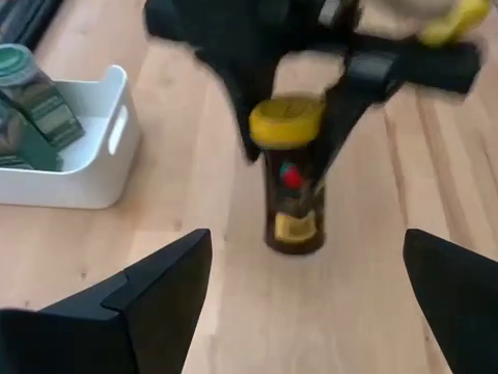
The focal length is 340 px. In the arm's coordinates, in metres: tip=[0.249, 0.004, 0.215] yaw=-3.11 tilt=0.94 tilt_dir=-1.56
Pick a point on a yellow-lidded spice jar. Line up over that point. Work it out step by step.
Yellow-lidded spice jar: pixel (291, 182)
Going straight down, the gripper lands at: (279, 353)
Error right in the image: about 0.001 m
Error up in the image: about 0.076 m
Image right, in the arm's axes = (cos(yaw), sin(yaw)) = (cos(-3.11), sin(-3.11)) = (-1.000, -0.032)
Image up, in the arm's axes = (-sin(yaw), cos(yaw)) = (0.032, -1.000)
Move = error right * image right + error up * image up = 0.001 * (-1.000, -0.032) + 0.076 * (0.032, -1.000) = (0.001, -0.076) m
New position = tip + move = (0.249, 0.004) + (0.001, -0.076) = (0.250, -0.072) m
Length of the move = sqrt(0.001^2 + (-0.076)^2) = 0.076 m
Lined up already (within 0.02 m)? 0.076 >= 0.02, so no
